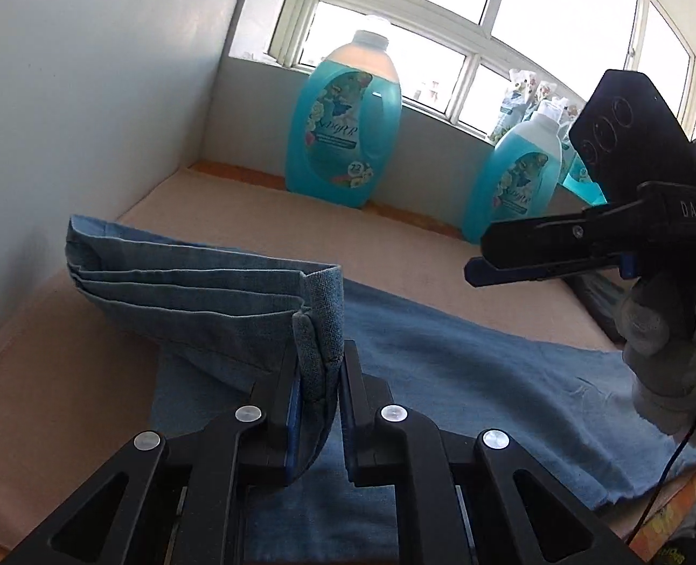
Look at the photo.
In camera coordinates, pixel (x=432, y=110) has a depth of 118.9 centimetres.
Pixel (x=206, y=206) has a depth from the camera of 35.7 centimetres.
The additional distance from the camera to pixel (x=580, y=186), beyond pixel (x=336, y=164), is 23.3 centimetres.
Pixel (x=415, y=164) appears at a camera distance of 54.8 centimetres.
